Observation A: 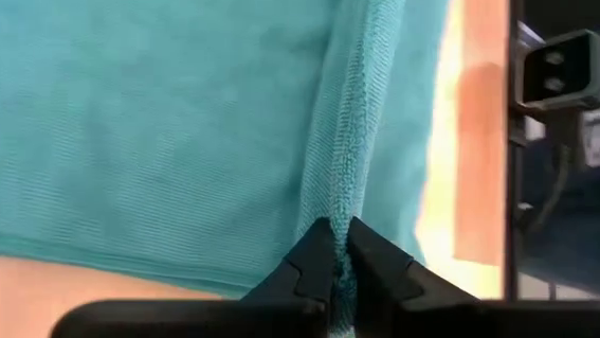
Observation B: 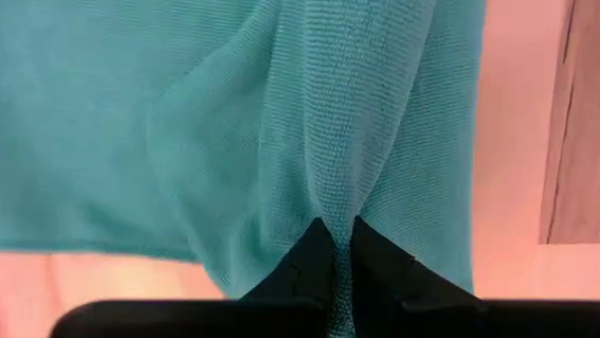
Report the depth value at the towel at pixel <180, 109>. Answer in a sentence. The towel at pixel <180, 109> has a depth from the camera of 13.0 centimeters.
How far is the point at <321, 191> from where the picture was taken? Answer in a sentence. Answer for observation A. As far as I can tell, the point at <321, 191> is 11.5 centimeters from the camera.
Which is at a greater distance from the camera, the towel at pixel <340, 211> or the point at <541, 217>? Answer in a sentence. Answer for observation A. Between the towel at pixel <340, 211> and the point at <541, 217>, the more distant from the lens is the point at <541, 217>.
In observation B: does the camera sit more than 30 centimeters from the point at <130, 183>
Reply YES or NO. NO
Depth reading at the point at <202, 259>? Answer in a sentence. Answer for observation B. The distance between the camera and the point at <202, 259> comes out to 13.8 centimeters.
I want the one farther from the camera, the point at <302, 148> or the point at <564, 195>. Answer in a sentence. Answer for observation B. Between the point at <302, 148> and the point at <564, 195>, the one lying at greater depth is the point at <564, 195>.
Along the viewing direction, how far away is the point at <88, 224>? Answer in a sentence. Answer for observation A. The camera is separated from the point at <88, 224> by 11.6 centimeters.
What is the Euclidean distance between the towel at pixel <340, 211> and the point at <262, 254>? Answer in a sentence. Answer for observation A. Between the towel at pixel <340, 211> and the point at <262, 254>, the distance is 4.9 centimeters.
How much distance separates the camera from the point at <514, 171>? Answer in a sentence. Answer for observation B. The point at <514, 171> sits 13.3 centimeters from the camera.
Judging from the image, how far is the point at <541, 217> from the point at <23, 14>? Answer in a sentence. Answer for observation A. The vector from the point at <541, 217> to the point at <23, 14> has a length of 29.4 centimeters.
